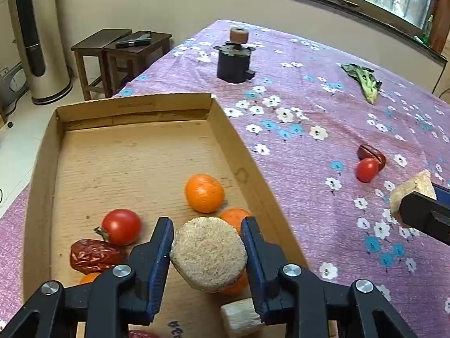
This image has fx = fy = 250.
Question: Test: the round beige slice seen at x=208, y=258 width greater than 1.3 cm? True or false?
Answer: true

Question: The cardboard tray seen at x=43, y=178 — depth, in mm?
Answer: Seen from the camera, the cardboard tray seen at x=43, y=178 lies at a depth of 198 mm.

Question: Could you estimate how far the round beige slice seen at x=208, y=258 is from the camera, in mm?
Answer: Seen from the camera, the round beige slice seen at x=208, y=258 lies at a depth of 93 mm.

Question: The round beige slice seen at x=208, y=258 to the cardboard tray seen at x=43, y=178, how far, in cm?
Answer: distance from the round beige slice seen at x=208, y=258 to the cardboard tray seen at x=43, y=178 is roughly 18.9 cm

